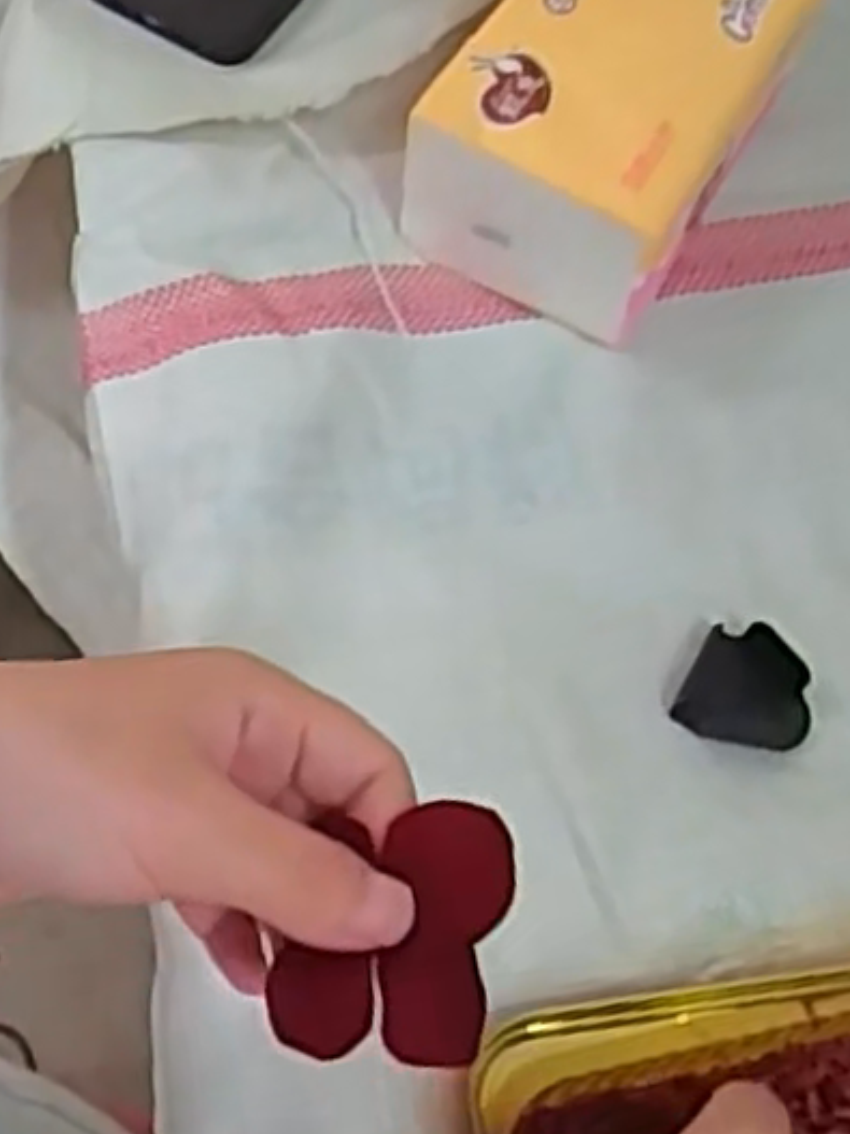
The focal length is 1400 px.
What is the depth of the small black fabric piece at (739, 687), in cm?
41.9
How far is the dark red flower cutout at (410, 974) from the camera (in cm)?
27.1
